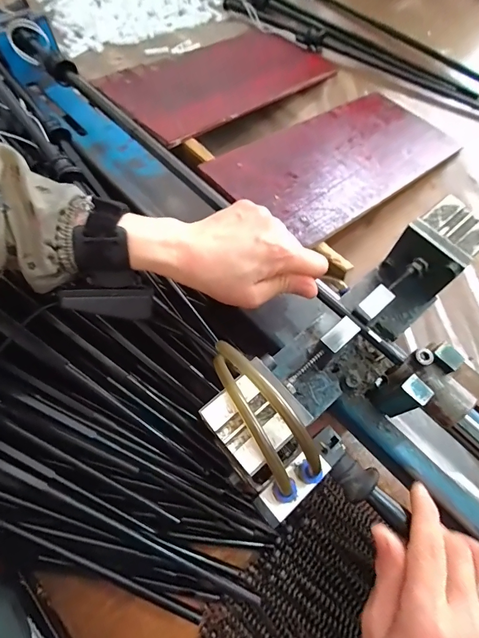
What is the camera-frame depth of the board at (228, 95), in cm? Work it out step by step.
Opposite edges: (129, 115), (321, 57)
Real span across the view ≈ 30.3 cm
Apparent span = √((321 - 129)² + (115 - 57)²) = 201 px
Focal length ≈ 360 px
Distance from the camera = focal length × real span / apparent span = 360 × 30.3 / 201 = 54.3 cm
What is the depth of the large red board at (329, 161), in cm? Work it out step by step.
Opposite edges: (199, 169), (460, 148)
Real span across the view ≈ 34.4 cm
Apparent span = √((460 - 199)² + (169 - 148)²) = 262 px
Distance from the camera = focal length × real span / apparent span = 360 × 34.4 / 262 = 47.3 cm
